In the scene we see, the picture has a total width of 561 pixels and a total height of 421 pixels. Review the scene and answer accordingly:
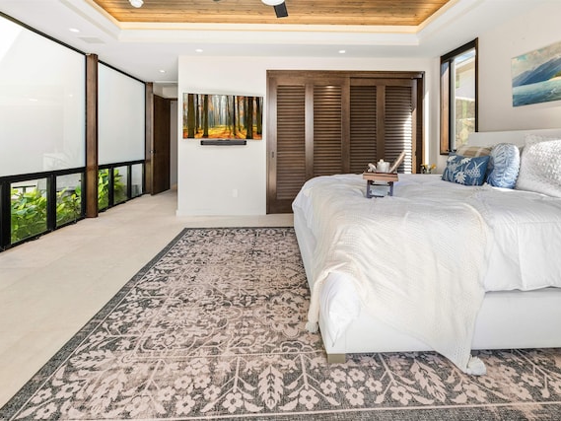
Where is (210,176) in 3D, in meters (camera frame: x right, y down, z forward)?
(-1.09, -0.52, 5.92)

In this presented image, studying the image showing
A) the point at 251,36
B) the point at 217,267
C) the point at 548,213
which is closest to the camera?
the point at 548,213

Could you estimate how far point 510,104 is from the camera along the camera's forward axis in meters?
4.06

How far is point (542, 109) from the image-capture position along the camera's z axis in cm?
359

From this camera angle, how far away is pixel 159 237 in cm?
445

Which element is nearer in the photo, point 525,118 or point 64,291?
point 64,291

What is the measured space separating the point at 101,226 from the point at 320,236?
153 inches

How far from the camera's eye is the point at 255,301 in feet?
8.46

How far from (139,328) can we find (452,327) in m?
1.67

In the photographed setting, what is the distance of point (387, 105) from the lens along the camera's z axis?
234 inches

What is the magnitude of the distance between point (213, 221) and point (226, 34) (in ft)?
8.27

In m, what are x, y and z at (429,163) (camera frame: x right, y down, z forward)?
(2.33, -0.74, 5.94)

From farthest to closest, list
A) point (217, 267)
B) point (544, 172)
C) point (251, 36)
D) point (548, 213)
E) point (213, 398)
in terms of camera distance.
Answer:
point (251, 36) → point (217, 267) → point (544, 172) → point (548, 213) → point (213, 398)

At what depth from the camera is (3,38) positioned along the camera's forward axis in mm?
3745

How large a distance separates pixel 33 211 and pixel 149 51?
103 inches

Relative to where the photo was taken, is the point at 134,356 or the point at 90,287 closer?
the point at 134,356

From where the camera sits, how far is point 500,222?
5.95ft

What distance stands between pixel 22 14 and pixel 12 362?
3572 mm

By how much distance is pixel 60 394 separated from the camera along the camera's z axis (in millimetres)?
1590

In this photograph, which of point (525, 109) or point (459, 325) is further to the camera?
point (525, 109)

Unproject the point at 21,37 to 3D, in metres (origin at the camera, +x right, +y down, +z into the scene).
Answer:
(-2.73, -1.82, 4.01)

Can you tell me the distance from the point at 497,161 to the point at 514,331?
65.7 inches

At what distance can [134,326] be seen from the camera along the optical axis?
7.26 ft
